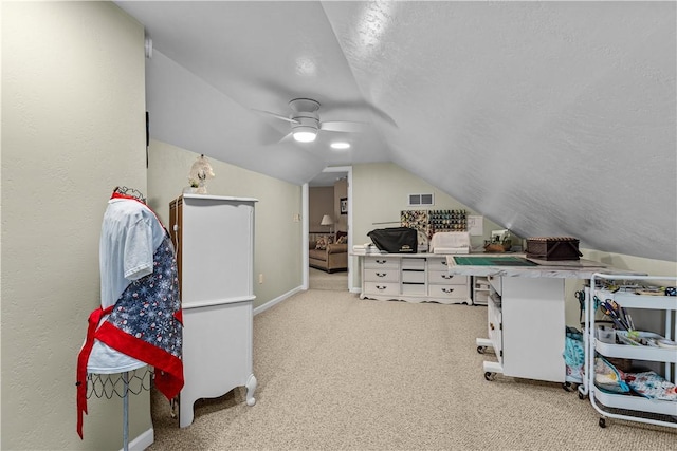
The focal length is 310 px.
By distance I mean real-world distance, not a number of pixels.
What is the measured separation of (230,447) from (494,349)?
2.21 m

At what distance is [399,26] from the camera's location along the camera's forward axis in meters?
1.21

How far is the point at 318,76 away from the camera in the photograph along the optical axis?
218cm

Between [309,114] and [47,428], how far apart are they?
2485 mm

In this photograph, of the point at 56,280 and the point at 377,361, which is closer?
the point at 56,280

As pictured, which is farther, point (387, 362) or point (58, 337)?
point (387, 362)

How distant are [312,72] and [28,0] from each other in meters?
1.38

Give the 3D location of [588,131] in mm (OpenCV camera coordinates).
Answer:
(894, -336, 1107)

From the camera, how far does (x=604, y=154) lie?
46.6 inches

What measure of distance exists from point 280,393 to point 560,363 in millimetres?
1928

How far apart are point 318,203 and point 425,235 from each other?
488 centimetres

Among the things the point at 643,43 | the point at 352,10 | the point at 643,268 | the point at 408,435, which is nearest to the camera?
the point at 643,43

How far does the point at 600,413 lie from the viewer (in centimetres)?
178

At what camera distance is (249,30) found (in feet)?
5.41

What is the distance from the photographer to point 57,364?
4.20ft

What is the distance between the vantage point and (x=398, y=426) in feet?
5.83

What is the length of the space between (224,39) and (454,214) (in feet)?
13.5

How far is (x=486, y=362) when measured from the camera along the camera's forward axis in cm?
231

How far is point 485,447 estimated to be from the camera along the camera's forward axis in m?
1.60

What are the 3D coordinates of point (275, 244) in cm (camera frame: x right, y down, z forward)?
(-92, 28, 454)

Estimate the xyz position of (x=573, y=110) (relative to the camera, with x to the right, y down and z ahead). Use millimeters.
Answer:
(795, -389, 1047)

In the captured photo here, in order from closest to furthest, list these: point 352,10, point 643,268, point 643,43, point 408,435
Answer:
point 643,43 < point 352,10 < point 408,435 < point 643,268

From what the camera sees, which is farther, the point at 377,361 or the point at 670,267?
the point at 377,361
